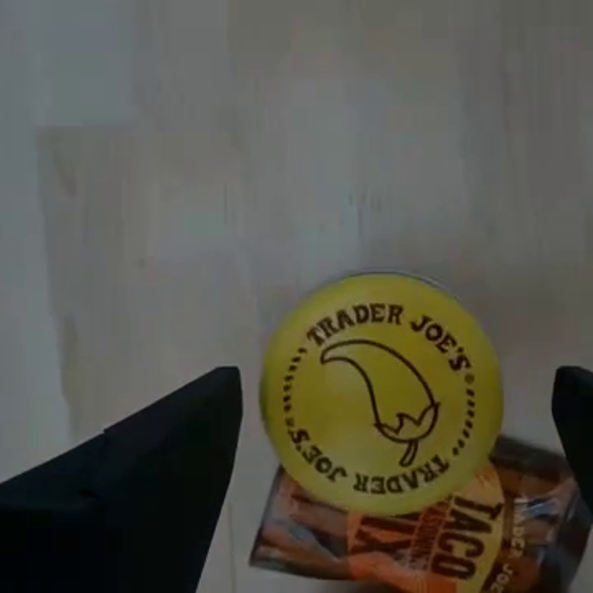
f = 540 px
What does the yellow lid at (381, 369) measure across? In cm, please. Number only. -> 4.7
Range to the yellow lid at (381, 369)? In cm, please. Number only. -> 10.3
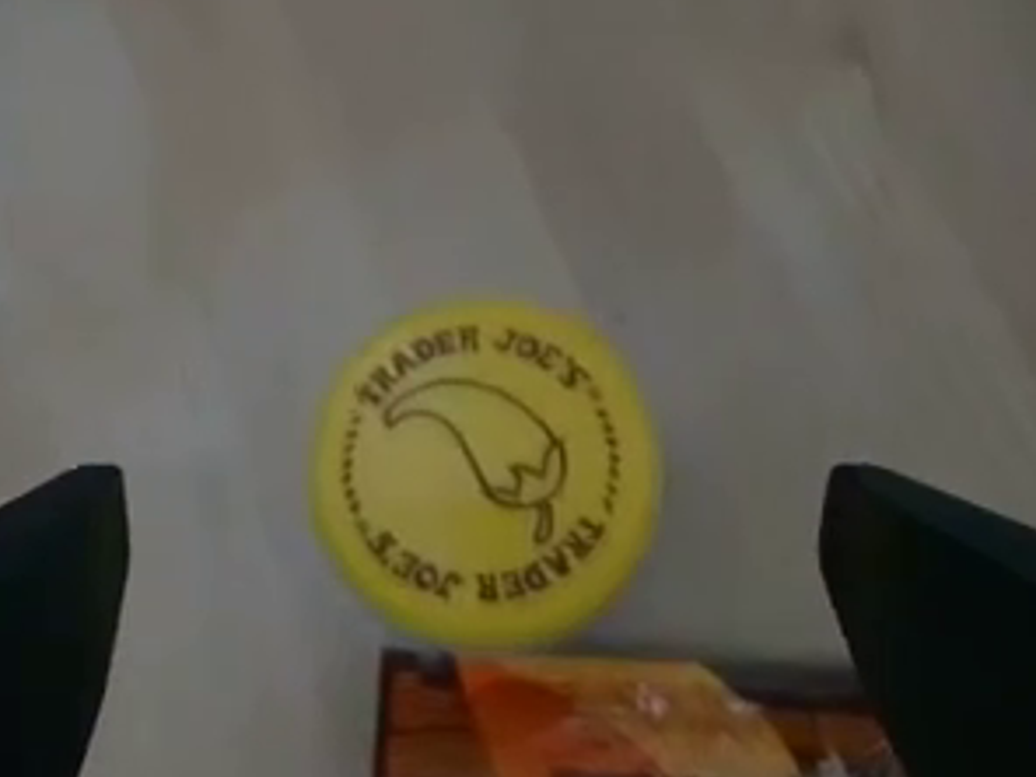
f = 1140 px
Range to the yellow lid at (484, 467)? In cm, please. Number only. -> 15.2
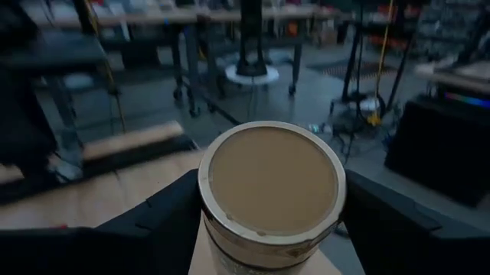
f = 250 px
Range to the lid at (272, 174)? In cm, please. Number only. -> 10.0
